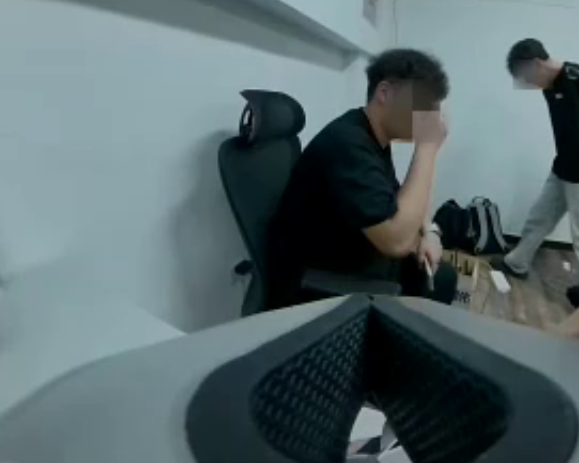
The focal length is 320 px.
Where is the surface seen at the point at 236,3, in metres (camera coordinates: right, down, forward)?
(-0.214, -0.743, 0.925)

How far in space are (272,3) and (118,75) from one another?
1.924ft

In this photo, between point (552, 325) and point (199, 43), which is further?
point (552, 325)

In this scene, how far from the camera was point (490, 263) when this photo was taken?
7.037 feet

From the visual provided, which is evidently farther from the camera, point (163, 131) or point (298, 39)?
point (298, 39)

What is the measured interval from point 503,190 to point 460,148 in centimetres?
51.1

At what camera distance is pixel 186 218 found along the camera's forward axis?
1.07 m

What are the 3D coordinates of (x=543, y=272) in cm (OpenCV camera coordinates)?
(181.5, 40.2, 197.5)

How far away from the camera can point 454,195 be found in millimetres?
2436

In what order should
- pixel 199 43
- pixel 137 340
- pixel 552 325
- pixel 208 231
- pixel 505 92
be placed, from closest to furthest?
1. pixel 137 340
2. pixel 199 43
3. pixel 208 231
4. pixel 552 325
5. pixel 505 92

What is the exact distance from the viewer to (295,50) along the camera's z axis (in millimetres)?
1312

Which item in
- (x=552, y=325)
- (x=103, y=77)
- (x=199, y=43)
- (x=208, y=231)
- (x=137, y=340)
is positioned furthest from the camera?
(x=552, y=325)

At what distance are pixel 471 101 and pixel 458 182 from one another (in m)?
0.68

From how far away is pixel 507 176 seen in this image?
2.18 m

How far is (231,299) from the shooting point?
141.1 cm

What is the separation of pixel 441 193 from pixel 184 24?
230.9cm

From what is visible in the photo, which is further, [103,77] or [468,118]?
[468,118]

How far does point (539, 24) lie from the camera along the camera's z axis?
1.59 meters

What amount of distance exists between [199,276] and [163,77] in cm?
67.7

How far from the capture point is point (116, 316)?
631 mm

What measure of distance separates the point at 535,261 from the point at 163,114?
2616 millimetres

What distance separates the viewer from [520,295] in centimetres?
180.4

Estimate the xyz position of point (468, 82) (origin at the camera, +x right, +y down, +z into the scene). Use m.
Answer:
(1.348, -1.104, 2.021)
